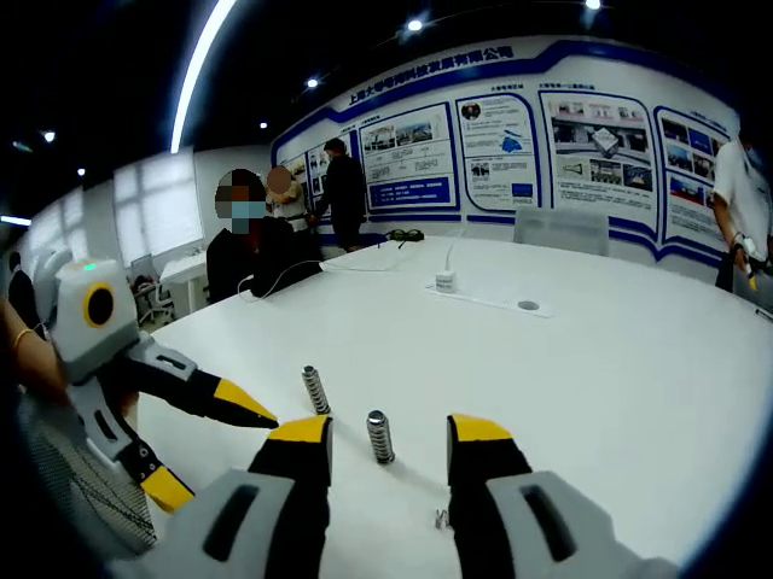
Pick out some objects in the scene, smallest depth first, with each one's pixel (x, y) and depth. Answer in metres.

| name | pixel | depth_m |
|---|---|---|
| metal spring | [377, 423] | 0.158 |
| metal spring | [311, 378] | 0.218 |
| white power adapter | [446, 280] | 0.490 |
| white chair | [577, 230] | 0.805 |
| black glasses | [414, 235] | 1.062 |
| white desk | [186, 269] | 1.452 |

